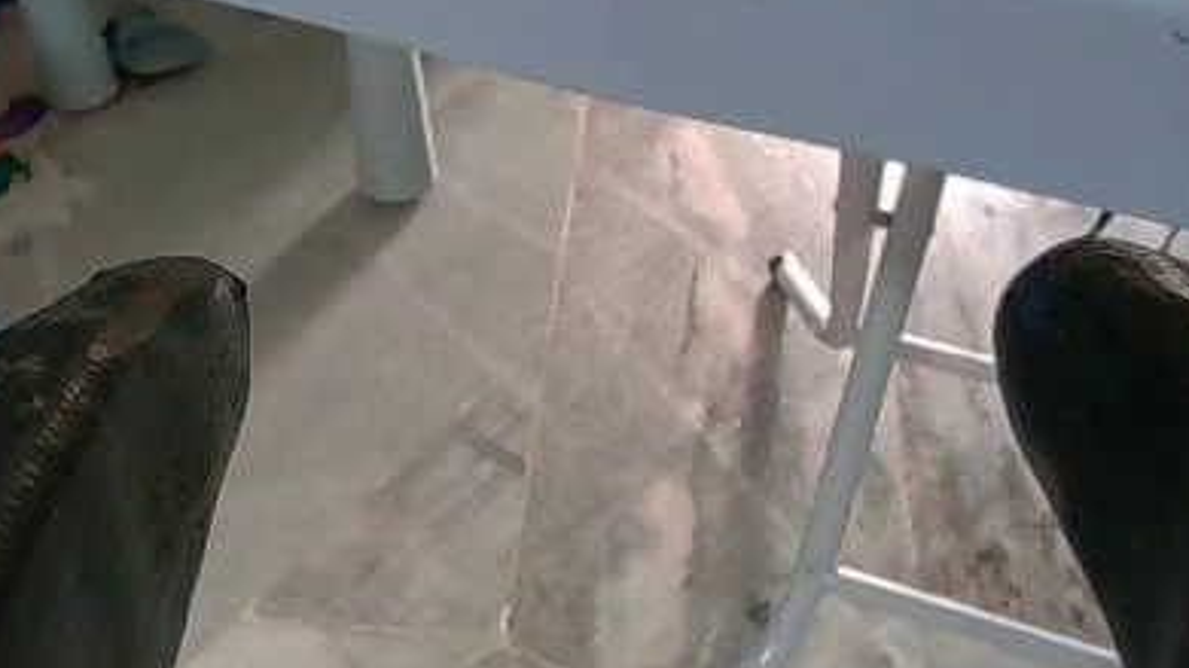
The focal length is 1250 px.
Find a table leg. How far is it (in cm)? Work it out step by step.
Location: (385, 74)
Edges: (355, 122), (428, 115)
Apparent span = √((428 - 355)² + (122 - 115)²) = 73 px
Physical span ≈ 7.4 cm
Depth = focal length × physical span / apparent span = 1250 × 7.4 / 73 = 126.7 cm
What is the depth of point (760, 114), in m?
0.226
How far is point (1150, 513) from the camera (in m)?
0.080
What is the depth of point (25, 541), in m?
0.062
